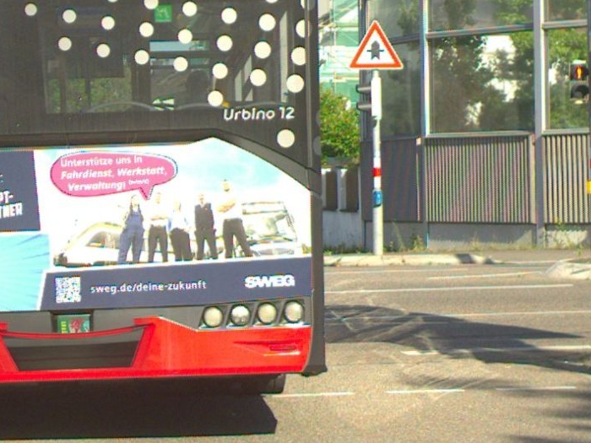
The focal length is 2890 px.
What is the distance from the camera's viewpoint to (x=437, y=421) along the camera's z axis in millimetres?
16097

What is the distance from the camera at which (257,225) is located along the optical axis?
46.2ft

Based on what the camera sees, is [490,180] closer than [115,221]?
No

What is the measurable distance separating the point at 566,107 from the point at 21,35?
4263cm

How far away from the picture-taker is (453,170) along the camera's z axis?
5934cm

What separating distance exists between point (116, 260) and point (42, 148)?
0.66 metres

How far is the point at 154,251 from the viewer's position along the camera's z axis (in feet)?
46.2

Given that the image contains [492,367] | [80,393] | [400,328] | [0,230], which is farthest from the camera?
[400,328]

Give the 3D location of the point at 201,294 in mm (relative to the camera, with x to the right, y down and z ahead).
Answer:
(-458, 351, 14071)

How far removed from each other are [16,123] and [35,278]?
76cm

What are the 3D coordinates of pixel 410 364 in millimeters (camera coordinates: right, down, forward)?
(786, 974, 19895)

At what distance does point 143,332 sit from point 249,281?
58cm

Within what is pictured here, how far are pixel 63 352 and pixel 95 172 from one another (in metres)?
0.89

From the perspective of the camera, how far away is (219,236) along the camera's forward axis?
46.1 feet

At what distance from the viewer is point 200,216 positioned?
555 inches

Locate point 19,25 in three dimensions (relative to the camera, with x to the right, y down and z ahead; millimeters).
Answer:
(-1336, -941, 13962)

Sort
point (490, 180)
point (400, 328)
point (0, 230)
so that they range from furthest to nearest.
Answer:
point (490, 180)
point (400, 328)
point (0, 230)

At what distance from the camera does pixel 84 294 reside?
14.0 m

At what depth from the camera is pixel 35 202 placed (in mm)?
14027

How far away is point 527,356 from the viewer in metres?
20.3

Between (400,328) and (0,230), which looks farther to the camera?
(400,328)

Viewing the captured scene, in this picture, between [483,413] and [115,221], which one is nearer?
[115,221]

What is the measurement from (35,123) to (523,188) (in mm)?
43621
